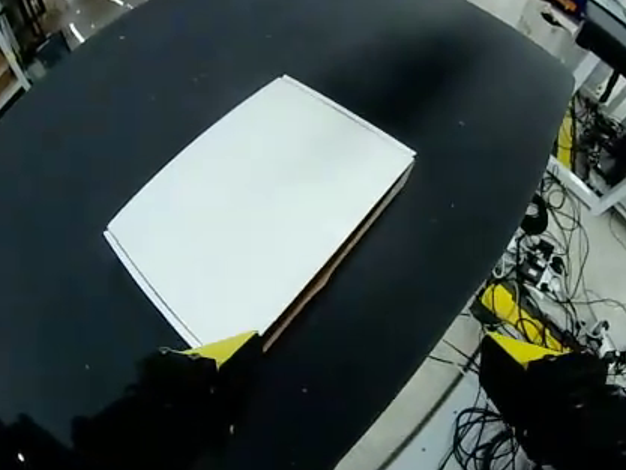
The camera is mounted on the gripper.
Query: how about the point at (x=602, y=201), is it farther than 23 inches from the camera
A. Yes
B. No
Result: A.
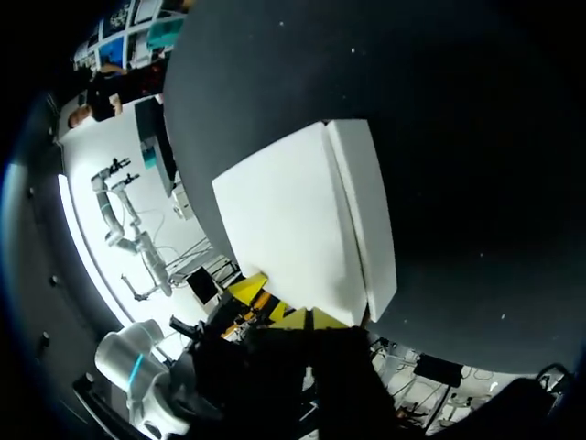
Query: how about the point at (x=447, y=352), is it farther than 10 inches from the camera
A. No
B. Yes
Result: A.
